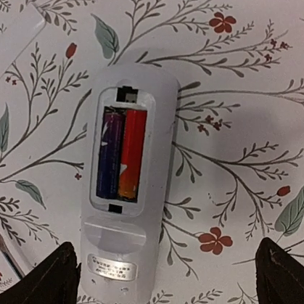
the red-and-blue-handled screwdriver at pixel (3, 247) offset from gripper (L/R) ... 11 centimetres left
